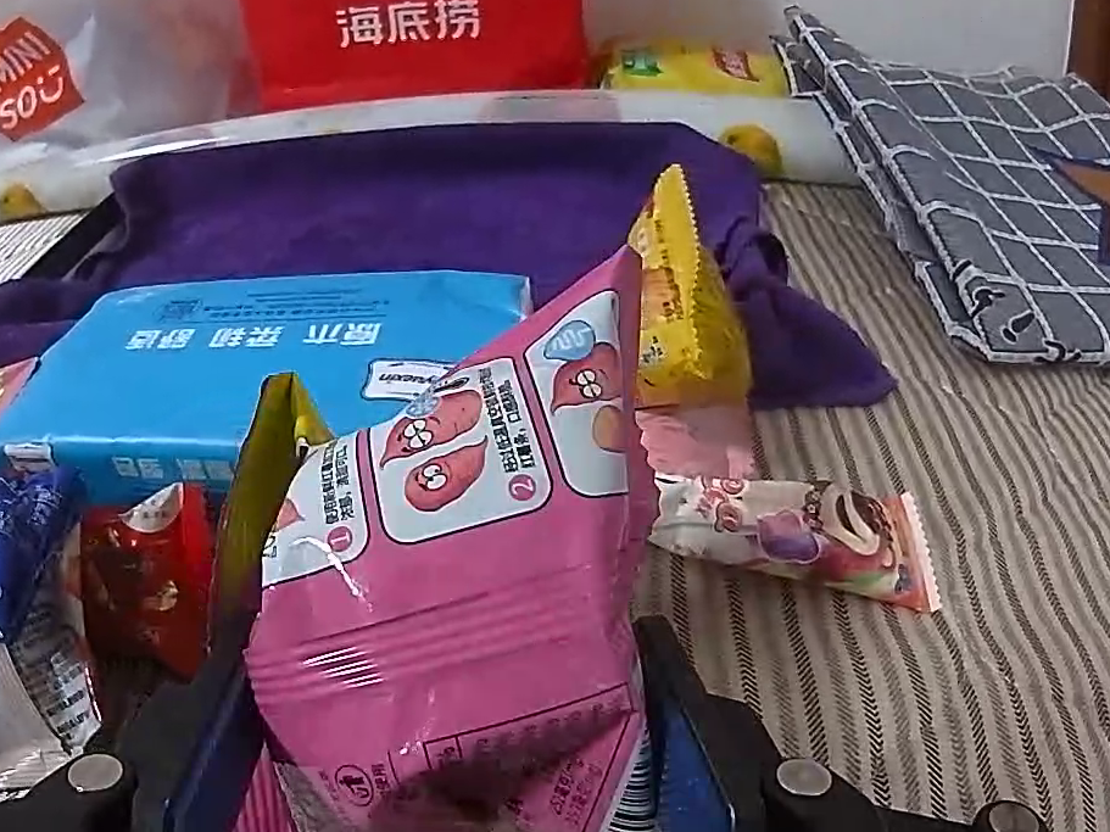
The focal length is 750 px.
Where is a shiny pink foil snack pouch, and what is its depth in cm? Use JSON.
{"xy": [438, 655], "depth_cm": 9.0}
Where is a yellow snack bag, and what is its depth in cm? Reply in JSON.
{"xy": [681, 67], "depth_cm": 44.4}
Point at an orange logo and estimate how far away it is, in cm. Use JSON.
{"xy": [18, 62], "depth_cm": 42.1}
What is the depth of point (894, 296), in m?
0.30
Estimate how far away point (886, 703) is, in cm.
15.9
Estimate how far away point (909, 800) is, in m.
0.14
